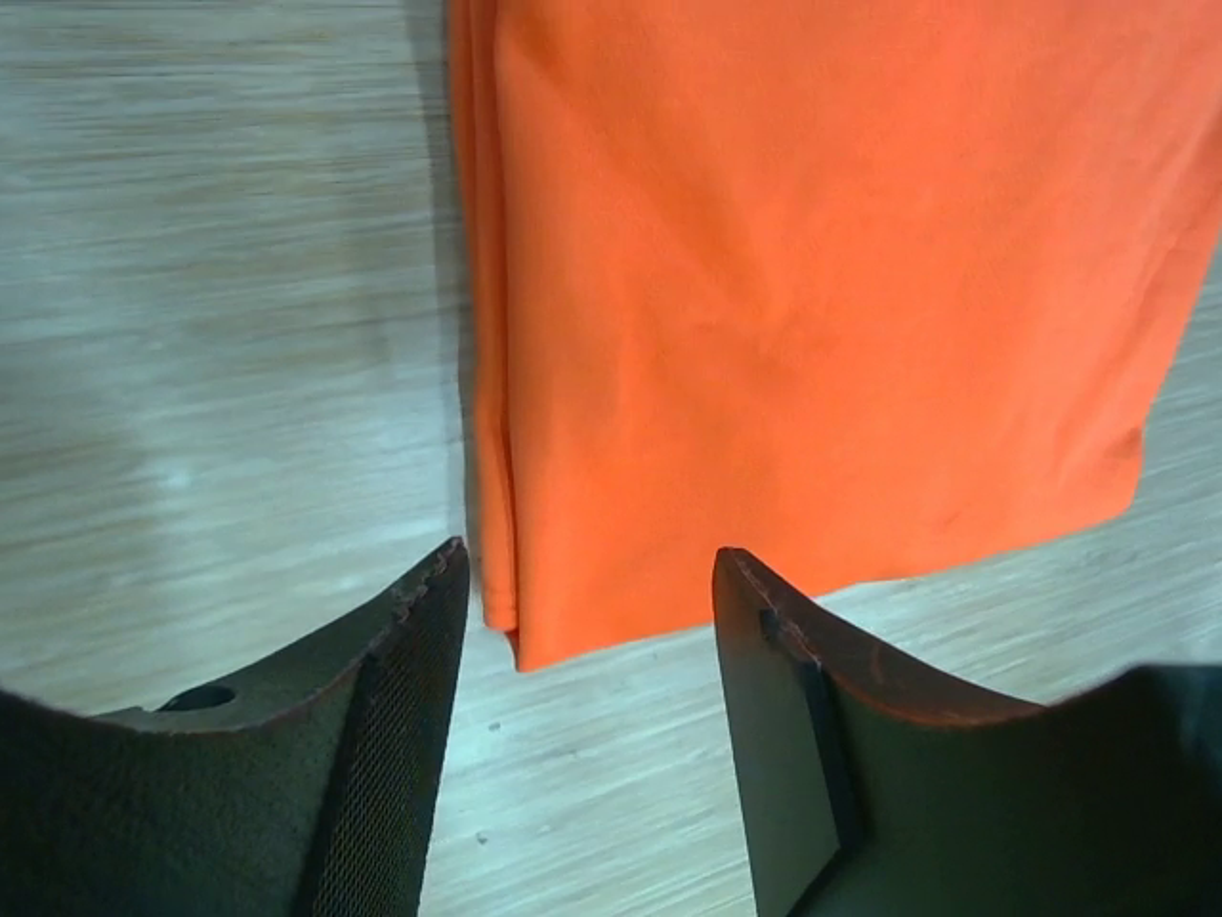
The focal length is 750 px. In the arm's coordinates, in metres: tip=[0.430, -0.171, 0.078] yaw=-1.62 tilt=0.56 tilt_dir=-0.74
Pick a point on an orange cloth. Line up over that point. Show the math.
Orange cloth: pixel (837, 272)
Going straight down, the gripper lands at: (535, 468)
Offset right in the picture ≈ 0.078 m
Offset up in the picture ≈ 0.044 m
Picture right, in the arm's axes = (cos(yaw), sin(yaw)) = (cos(-1.62), sin(-1.62)) = (-0.049, -0.999)
Picture up, in the arm's axes = (-sin(yaw), cos(yaw)) = (0.999, -0.049)
Move = offset right · picture right + offset up · picture up = 0.078 · (-0.049, -0.999) + 0.044 · (0.999, -0.049) = (0.040, -0.080) m
New position = tip + move = (0.430, -0.171) + (0.040, -0.080) = (0.470, -0.251) m
Distance to move = √(0.040² + (-0.080)²) = 0.089 m
Lined up before moving (within 0.02 m)? 0.089 ≥ 0.02, so no
